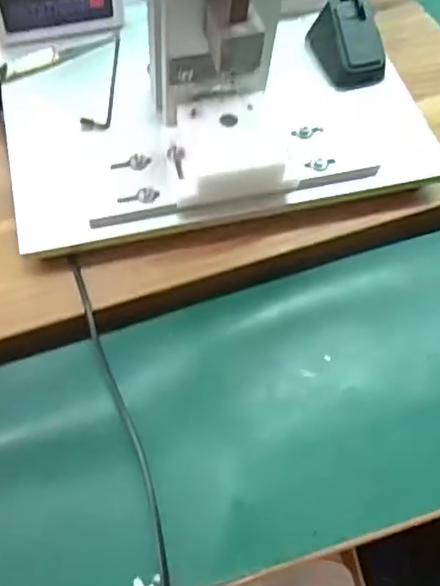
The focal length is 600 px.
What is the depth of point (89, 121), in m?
0.462
